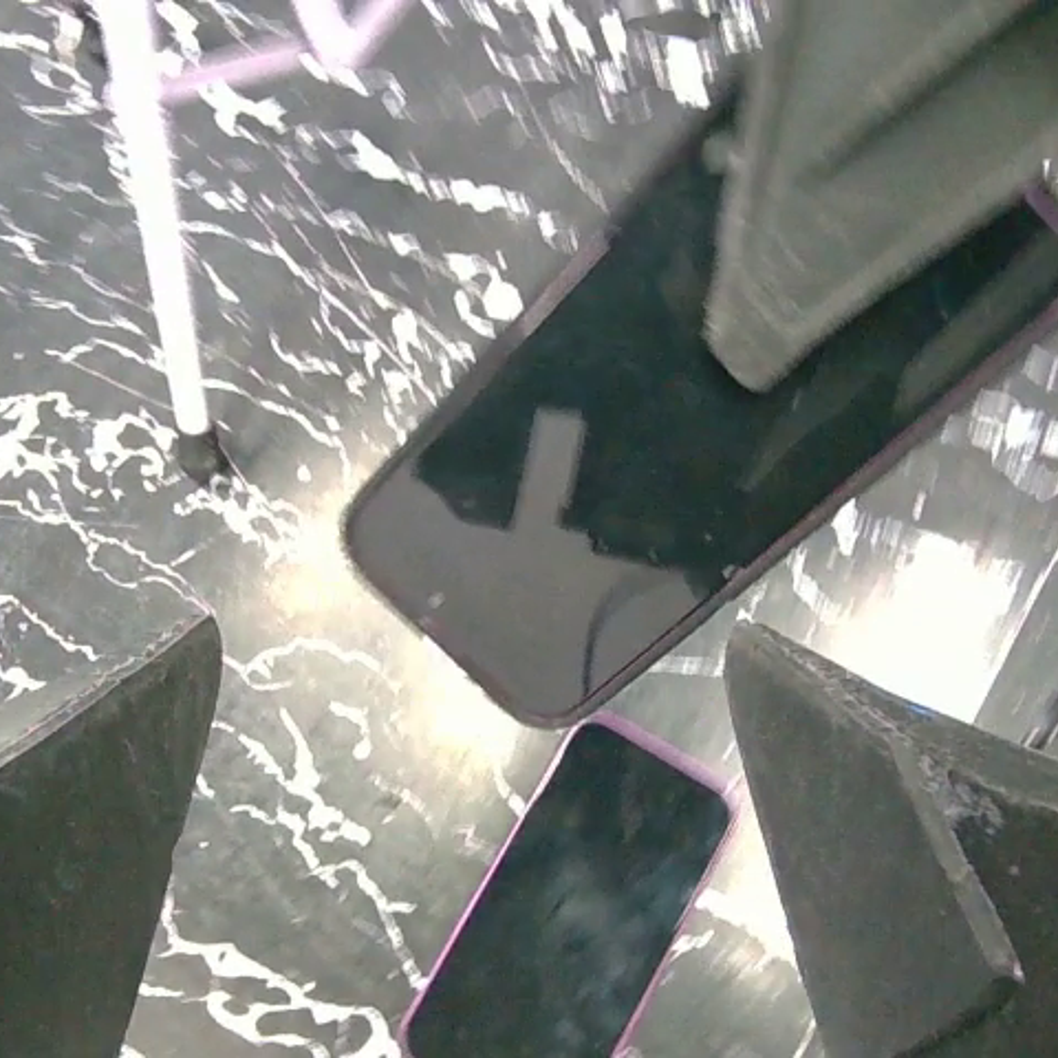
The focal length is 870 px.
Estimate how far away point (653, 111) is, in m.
0.420
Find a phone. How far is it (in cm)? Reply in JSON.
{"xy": [549, 964], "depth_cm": 32.3}
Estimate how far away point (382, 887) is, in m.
0.340
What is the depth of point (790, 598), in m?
0.349
